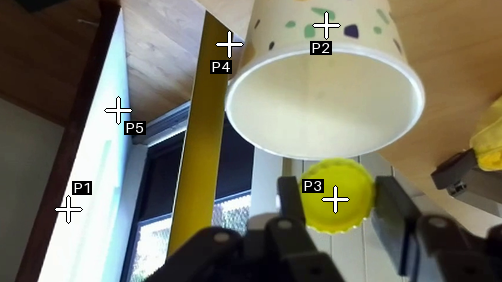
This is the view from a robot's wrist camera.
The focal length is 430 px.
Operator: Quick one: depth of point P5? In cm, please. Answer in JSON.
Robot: {"answer_cm": 165}
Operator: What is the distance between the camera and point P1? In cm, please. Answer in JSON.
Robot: {"answer_cm": 106}
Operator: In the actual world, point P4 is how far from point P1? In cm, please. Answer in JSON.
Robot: {"answer_cm": 57}
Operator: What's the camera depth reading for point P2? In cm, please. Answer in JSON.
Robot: {"answer_cm": 17}
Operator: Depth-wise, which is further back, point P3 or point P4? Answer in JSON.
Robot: {"answer": "point P4"}
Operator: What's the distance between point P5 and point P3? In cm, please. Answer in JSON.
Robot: {"answer_cm": 158}
